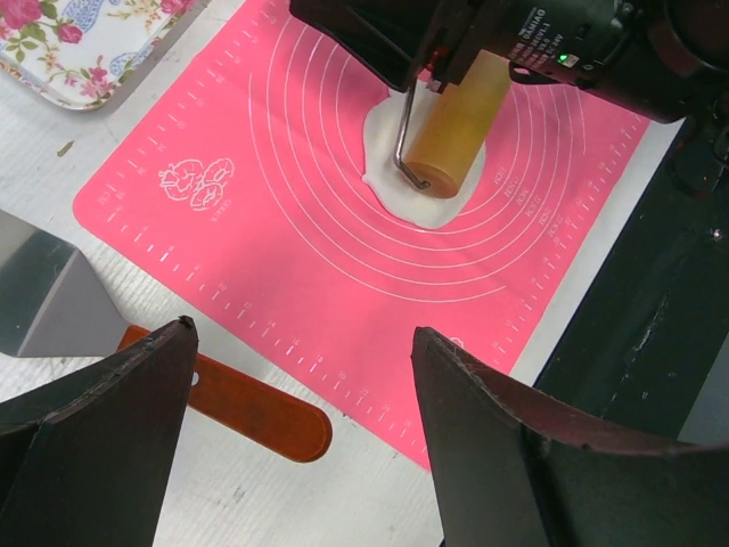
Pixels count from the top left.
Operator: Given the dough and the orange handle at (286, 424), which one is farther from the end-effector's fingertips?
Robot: The dough.
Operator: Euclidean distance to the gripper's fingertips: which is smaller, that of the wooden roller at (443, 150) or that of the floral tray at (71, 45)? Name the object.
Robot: The wooden roller.
